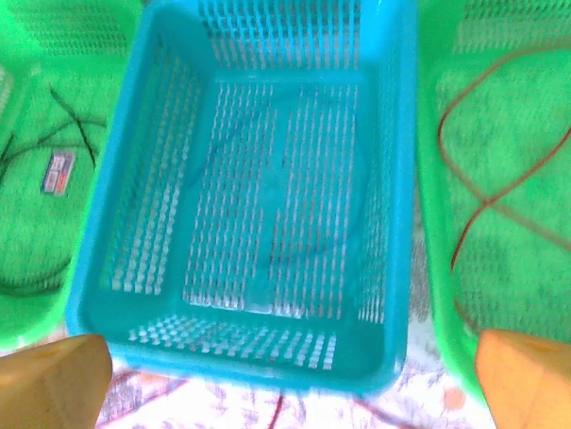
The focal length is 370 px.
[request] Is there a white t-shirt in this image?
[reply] Nope.
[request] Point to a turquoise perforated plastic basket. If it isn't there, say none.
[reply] (x=248, y=366)
